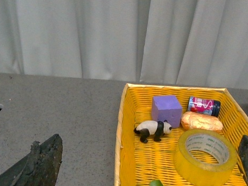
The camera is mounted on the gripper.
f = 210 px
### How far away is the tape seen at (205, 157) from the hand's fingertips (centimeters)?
40.4 centimeters.

